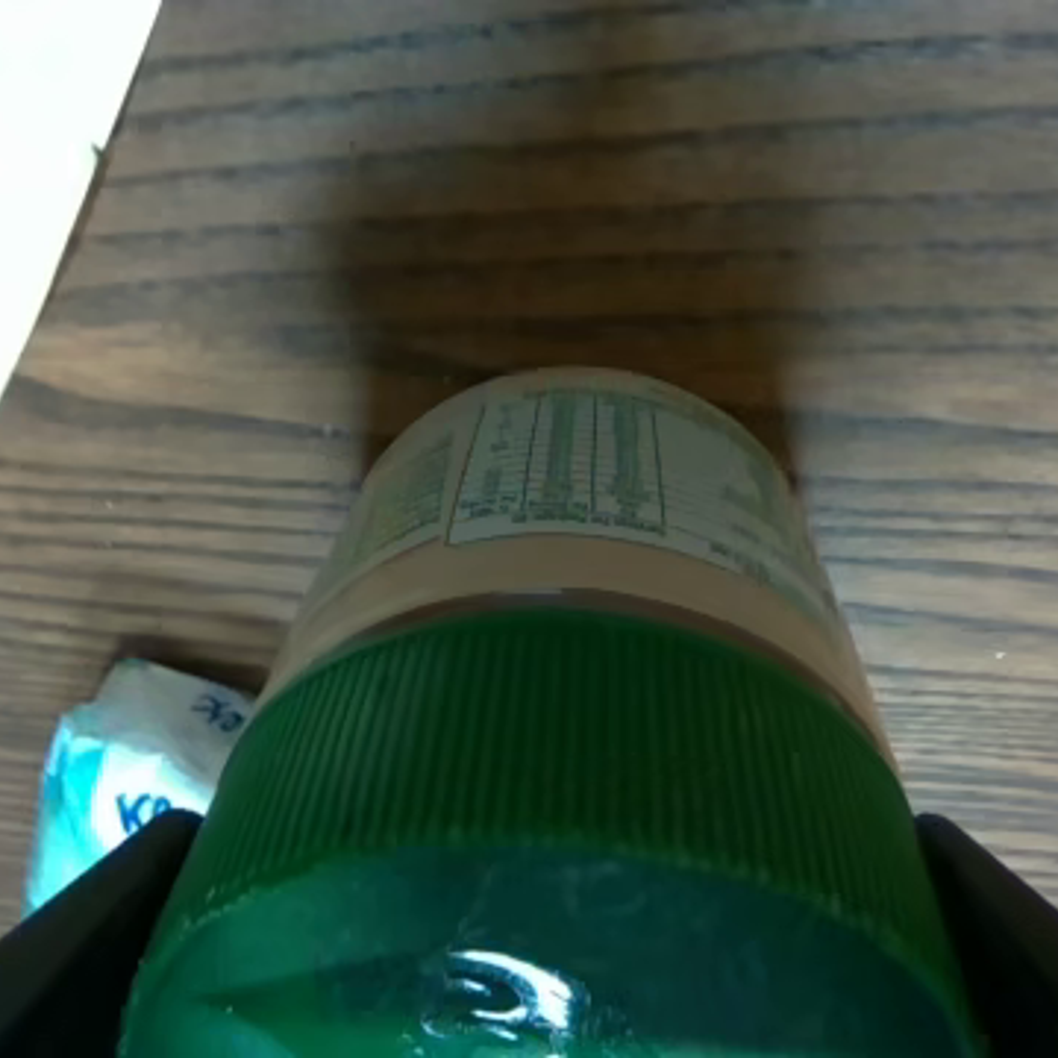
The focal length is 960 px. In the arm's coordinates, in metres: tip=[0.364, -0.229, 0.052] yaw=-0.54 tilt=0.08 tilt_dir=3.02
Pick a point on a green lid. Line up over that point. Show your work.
Green lid: at (553, 850)
Going straight down, the gripper lands at: (562, 574)
Gap right in the picture ≈ 0.004 m
Gap up in the picture ≈ 0.029 m (measured in the arm's xy plane; from this camera angle, the point appears below the landing spot)
Picture right, in the arm's axes = (cos(yaw), sin(yaw)) = (cos(-0.54), sin(-0.54)) = (0.858, -0.514)
Picture up, in the arm's axes = (-sin(yaw), cos(yaw)) = (0.514, 0.858)
Move = gap right × picture right + gap up × picture up = 0.004 × (0.858, -0.514) + 0.029 × (0.514, 0.858) = (0.018, 0.023) m
Target = tip + move = (0.364, -0.229) + (0.018, 0.023) = (0.382, -0.206) m
Distance to move = √(0.018² + 0.023²) = 0.029 m
Lined up to begin with (within 0.02 m)? 0.029 ≥ 0.02, so no
